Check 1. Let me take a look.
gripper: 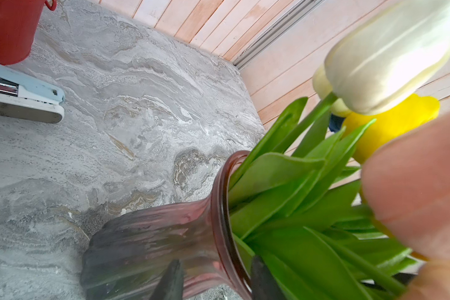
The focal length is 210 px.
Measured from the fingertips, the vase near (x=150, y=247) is 4.0 in away.
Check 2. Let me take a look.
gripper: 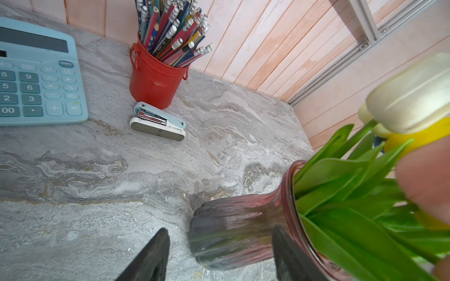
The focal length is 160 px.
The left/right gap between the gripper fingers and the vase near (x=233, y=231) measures 0.6 in to the right.
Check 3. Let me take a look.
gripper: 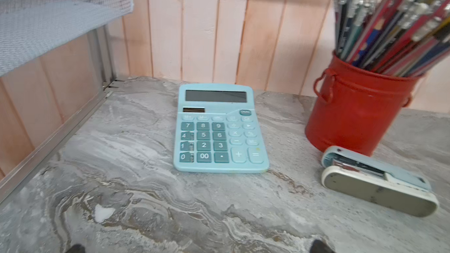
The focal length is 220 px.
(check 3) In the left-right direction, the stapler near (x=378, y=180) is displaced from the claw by 7.4 in to the right.
